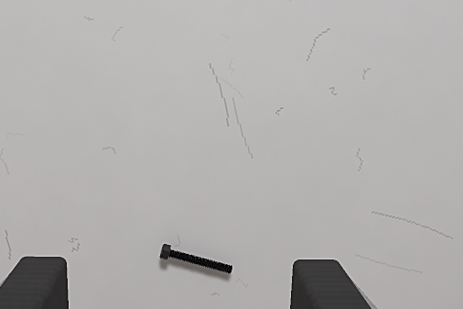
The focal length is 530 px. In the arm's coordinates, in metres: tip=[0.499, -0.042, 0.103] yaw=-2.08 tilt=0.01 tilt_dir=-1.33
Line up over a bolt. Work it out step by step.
Bolt: pixel (193, 259)
Where the gripper would land: (178, 208)
Gap right in the image ≈ 0.006 m
Gap up in the image ≈ -0.016 m
Image right, in the arm's axes = (cos(yaw), sin(yaw)) = (cos(-2.08), sin(-2.08)) = (-0.487, -0.873)
Image up, in the arm's axes = (-sin(yaw), cos(yaw)) = (0.873, -0.487)
Move = gap right × image right + gap up × image up = 0.006 × (-0.487, -0.873) + (-0.016) × (0.873, -0.487) = (-0.017, 0.003) m
Goal = tip + move = (0.499, -0.042) + (-0.017, 0.003) = (0.482, -0.039) m
Length of the move = √((-0.017)² + 0.003²) = 0.017 m
Lined up to begin with (within 0.02 m)? 0.017 < 0.02, so yes
